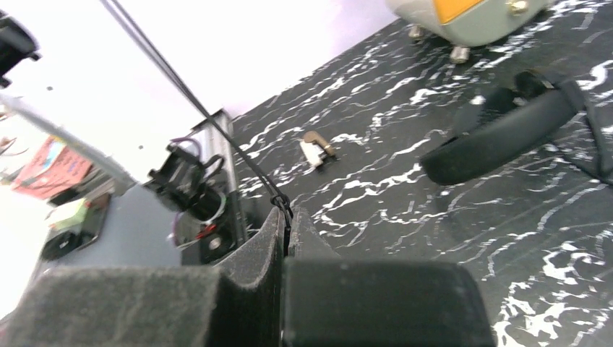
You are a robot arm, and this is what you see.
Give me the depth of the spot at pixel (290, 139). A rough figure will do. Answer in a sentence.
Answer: Measured from the camera, the spot at pixel (290, 139) is 60 centimeters away.
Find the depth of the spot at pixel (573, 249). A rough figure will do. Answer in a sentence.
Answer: From the viewpoint of this photo, the spot at pixel (573, 249) is 30 centimeters away.
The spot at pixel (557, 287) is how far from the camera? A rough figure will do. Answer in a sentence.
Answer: From where the picture was taken, the spot at pixel (557, 287) is about 29 centimeters away.
